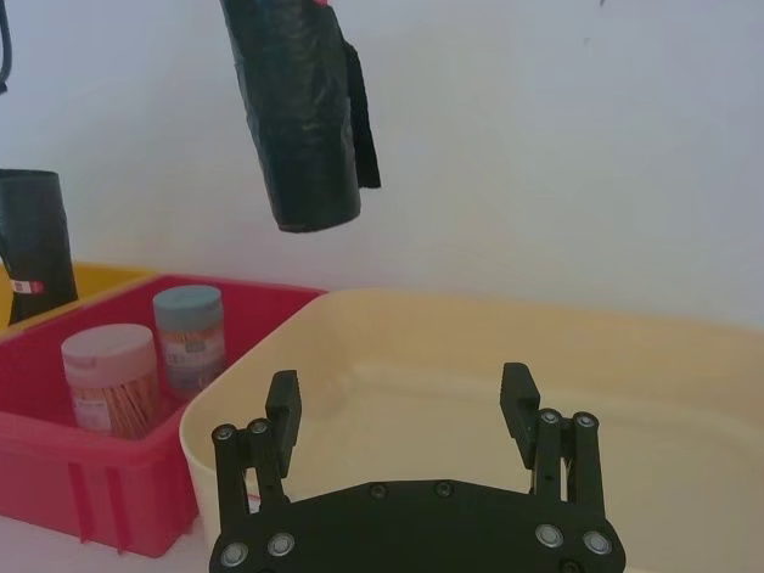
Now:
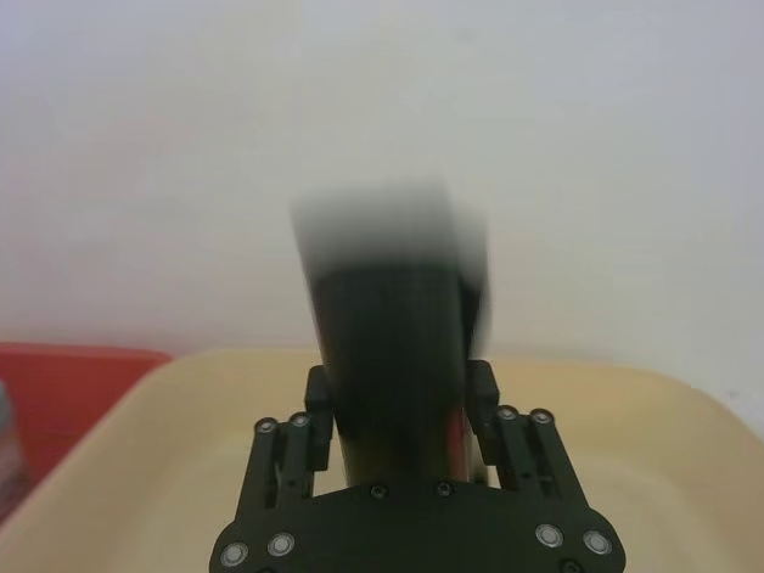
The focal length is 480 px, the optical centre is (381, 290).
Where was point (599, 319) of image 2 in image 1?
[698, 292]
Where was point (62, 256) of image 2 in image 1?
[252, 215]
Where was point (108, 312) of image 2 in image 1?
[279, 262]
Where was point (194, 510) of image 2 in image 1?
[339, 407]
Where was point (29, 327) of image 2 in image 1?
[219, 271]
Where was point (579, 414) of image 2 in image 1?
[674, 370]
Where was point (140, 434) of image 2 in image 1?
[309, 339]
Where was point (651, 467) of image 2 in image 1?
[743, 425]
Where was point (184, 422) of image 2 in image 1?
[335, 344]
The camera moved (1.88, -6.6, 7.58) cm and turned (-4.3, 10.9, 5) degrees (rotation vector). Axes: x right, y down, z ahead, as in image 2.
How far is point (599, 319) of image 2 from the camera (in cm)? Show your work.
Match in image 1: (698, 292)
Lens distortion: small
Without the rotation = (698, 292) rotated by (4.3, -10.9, -5) degrees = (579, 236)
Disparity in y = 236 - 319 = -83 px
Pixels from centre = 236 - 290 = -54 px
Depth = (focal length · move down - pixels from centre · move ahead) / disparity = (480 · (-6.6) - (-54) · 7.58) / (-83) = (-3168 - (-409.32)) / (-83) = -2758.68 / (-83) = 33.2 cm
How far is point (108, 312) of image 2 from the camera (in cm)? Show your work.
Match in image 1: (279, 262)
Lens distortion: small
Without the rotation = (279, 262) rotated by (4.3, -10.9, -5) degrees = (173, 236)
Disparity in y = 236 - 312 = -76 px
Pixels from centre = 236 - 290 = -54 px
Depth = (focal length · move down - pixels from centre · move ahead) / disparity = (480 · (-6.6) - (-54) · 7.58) / (-76) = (-3168 - (-409.32)) / (-76) = -2758.68 / (-76) = 36.3 cm
